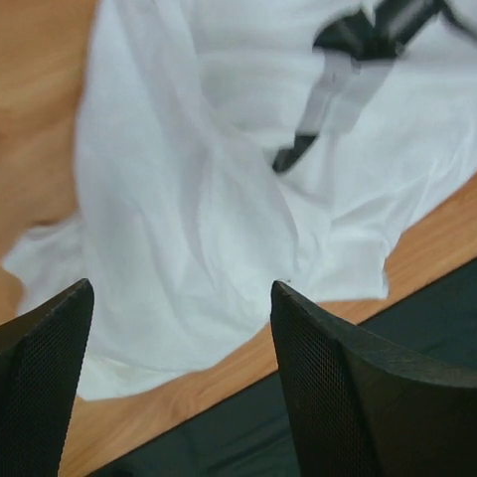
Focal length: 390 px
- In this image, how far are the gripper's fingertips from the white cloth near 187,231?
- 10.3 centimetres
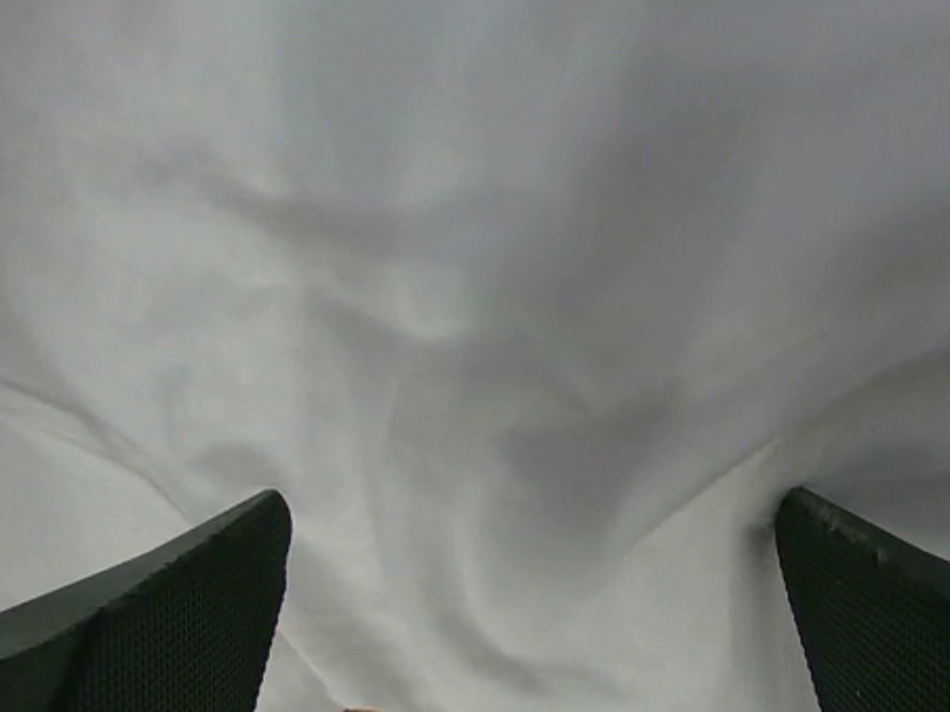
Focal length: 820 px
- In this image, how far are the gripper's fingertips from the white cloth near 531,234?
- 5.1 centimetres
